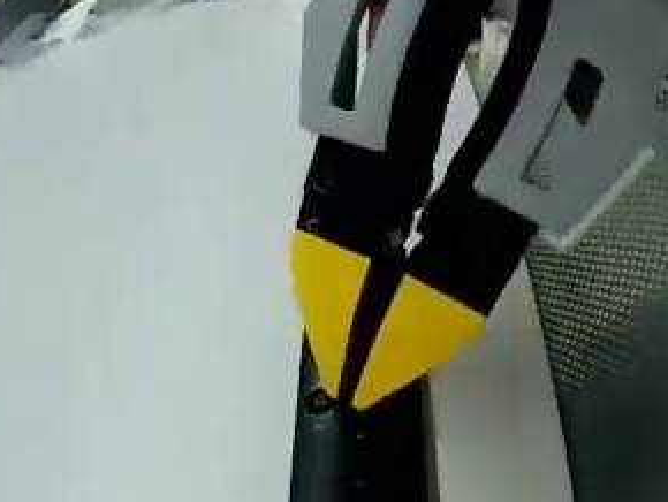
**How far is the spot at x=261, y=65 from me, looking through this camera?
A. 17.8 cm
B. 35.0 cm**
B

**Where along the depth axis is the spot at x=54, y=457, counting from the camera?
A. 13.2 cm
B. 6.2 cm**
A

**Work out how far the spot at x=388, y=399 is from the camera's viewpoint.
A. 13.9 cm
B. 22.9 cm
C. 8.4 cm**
A

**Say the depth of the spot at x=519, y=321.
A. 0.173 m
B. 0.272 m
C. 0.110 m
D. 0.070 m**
A

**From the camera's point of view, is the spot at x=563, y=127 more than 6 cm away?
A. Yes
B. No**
A

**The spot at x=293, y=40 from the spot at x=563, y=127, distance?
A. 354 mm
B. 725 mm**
A

